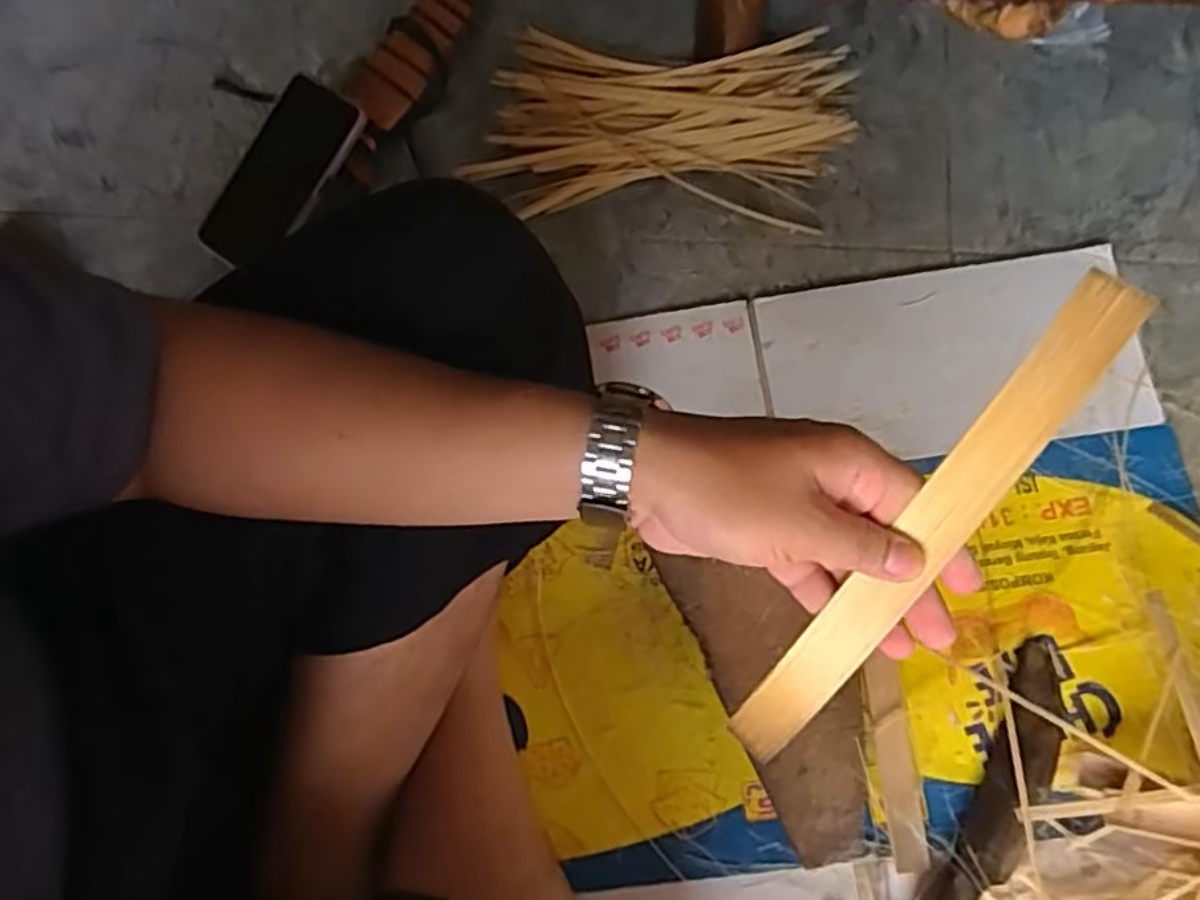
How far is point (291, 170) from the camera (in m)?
0.66
